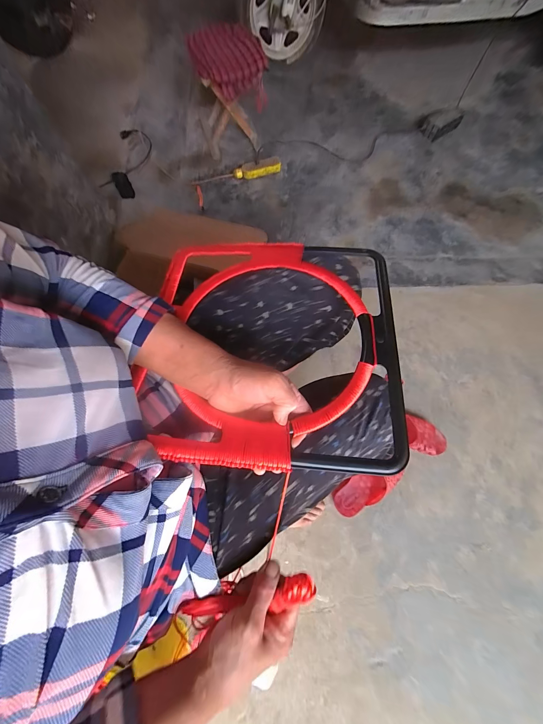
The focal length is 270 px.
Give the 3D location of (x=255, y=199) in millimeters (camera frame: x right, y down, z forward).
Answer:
(-63, -662, 1113)

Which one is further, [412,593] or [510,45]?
[510,45]

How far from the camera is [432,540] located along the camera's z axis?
2.189 ft

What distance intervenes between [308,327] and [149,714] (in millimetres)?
441

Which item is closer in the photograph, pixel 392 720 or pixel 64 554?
pixel 64 554

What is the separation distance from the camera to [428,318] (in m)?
0.88

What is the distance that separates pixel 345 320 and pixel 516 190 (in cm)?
132.3

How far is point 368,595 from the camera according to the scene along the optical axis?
2.076ft

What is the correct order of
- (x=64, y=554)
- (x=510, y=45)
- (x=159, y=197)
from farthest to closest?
1. (x=510, y=45)
2. (x=159, y=197)
3. (x=64, y=554)

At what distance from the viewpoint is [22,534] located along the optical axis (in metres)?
0.16

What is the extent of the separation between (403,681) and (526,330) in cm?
97.5

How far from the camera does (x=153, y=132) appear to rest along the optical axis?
1176 mm

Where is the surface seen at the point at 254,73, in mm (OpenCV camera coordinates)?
(-60, -1015, 964)

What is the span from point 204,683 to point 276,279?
0.45 metres

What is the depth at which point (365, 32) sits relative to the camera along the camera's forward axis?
140.3 centimetres

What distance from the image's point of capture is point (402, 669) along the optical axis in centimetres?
59.2

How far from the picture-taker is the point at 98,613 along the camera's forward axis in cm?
18.2

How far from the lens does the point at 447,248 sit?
1.03 m

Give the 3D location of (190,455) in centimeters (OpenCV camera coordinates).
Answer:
(-8.4, 9.7, 28.5)

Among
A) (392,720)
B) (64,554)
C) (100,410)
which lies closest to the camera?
(64,554)

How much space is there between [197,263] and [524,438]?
106.7cm

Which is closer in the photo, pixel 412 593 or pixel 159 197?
pixel 412 593

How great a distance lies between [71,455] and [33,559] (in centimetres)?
6.1
